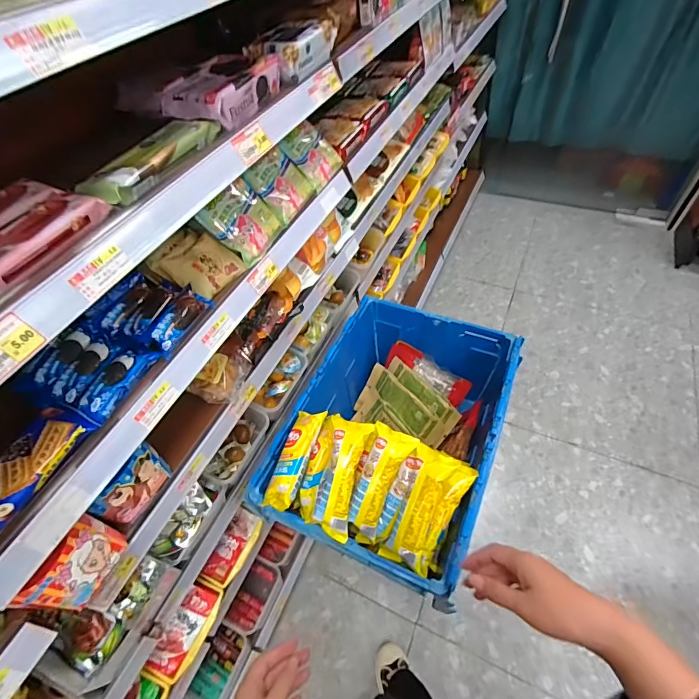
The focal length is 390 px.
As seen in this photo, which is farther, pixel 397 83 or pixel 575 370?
pixel 575 370

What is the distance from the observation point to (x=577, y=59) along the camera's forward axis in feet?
6.582

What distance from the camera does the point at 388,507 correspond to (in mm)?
718

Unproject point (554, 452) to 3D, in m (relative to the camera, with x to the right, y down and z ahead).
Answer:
(0.788, 0.395, 1.502)

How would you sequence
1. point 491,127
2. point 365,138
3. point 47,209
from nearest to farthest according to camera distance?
1. point 47,209
2. point 365,138
3. point 491,127

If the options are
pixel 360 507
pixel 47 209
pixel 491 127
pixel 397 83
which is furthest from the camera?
pixel 491 127

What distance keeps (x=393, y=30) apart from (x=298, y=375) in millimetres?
813

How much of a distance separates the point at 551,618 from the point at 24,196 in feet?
2.300

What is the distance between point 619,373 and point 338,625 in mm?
1531

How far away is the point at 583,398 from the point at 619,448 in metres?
0.233

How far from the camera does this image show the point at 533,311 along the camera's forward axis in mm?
1972

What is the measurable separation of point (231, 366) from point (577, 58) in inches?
95.78

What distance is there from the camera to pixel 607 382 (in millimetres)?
1698

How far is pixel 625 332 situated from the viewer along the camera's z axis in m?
1.873

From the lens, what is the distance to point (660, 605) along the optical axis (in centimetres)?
120.5

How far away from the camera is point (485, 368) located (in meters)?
1.036

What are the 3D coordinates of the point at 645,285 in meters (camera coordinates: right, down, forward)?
(1.538, -0.334, 2.028)

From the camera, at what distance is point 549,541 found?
4.383 ft

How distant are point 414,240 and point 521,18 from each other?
1.356 meters

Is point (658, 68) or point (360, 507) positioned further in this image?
point (658, 68)

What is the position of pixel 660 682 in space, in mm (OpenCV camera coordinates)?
(252, 270, 317)

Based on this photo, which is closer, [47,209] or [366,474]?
[47,209]

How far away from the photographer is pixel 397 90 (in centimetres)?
102.7
